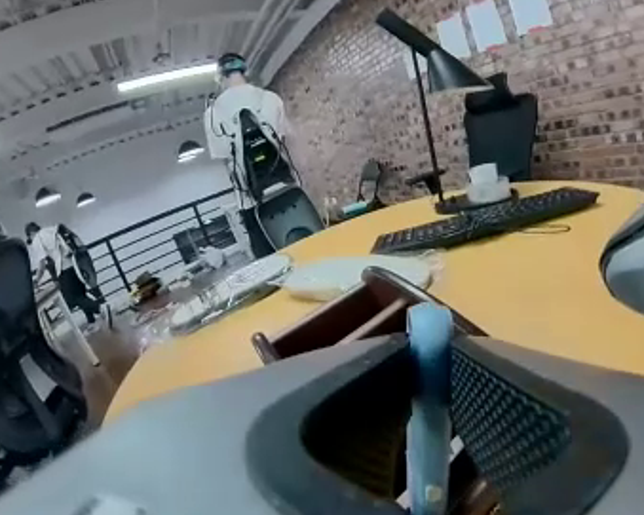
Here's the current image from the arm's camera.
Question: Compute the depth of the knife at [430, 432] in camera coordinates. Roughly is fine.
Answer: 11 centimetres.

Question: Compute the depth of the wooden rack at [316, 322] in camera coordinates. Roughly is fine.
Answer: 22 centimetres.

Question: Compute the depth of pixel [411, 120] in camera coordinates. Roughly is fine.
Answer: 208 centimetres.

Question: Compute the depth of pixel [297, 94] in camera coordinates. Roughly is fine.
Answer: 358 centimetres.

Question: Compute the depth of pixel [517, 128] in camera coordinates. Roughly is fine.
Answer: 102 centimetres.

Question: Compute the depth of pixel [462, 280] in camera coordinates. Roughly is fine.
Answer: 37 centimetres.

